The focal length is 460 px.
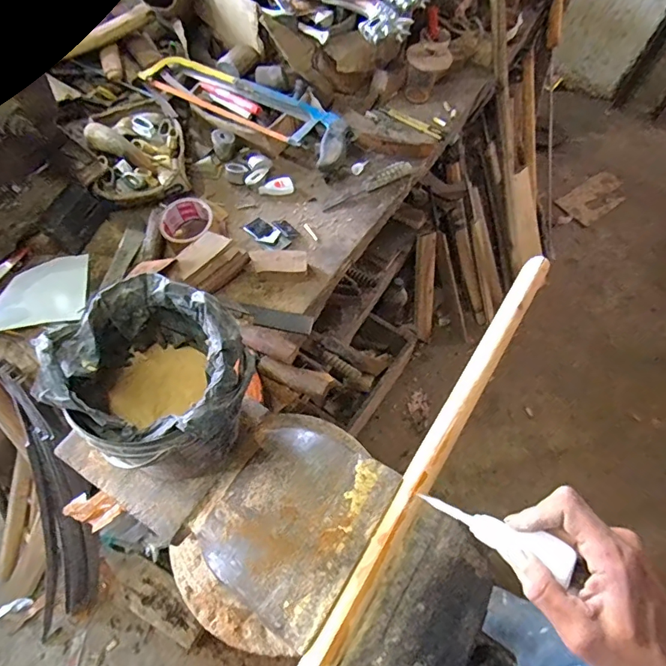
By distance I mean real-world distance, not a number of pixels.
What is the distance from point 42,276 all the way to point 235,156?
39.5 centimetres

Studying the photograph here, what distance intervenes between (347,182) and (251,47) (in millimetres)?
331

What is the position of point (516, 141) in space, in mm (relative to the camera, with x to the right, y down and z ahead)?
(547, -570, 1374)

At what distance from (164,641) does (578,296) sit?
1771 millimetres

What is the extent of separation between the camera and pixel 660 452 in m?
1.49

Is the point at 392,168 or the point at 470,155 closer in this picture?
the point at 392,168

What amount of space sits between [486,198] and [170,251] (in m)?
1.06

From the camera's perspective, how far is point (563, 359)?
155.0cm

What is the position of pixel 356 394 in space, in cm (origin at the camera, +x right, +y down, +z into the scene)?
(6.4, 16.6, 124.7)

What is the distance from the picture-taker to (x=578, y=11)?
204.8 centimetres

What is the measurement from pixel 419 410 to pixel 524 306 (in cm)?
102.0

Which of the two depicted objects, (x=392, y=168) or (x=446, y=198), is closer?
(x=392, y=168)

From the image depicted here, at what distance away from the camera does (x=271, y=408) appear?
65.7 centimetres

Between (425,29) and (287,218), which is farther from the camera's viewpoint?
(425,29)

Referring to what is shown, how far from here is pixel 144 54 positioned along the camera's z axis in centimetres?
92.3

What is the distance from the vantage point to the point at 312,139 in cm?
90.7

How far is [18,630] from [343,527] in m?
1.23

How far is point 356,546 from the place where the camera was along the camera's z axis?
0.35 metres

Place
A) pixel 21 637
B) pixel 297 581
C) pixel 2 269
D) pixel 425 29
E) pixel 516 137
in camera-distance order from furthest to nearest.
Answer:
pixel 516 137
pixel 21 637
pixel 425 29
pixel 2 269
pixel 297 581

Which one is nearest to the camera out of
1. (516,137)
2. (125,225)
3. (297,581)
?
(297,581)

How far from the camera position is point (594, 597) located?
280 millimetres

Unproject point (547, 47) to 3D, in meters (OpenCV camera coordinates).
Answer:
(0.608, -0.811, 1.309)

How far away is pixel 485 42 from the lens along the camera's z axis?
1.03 meters
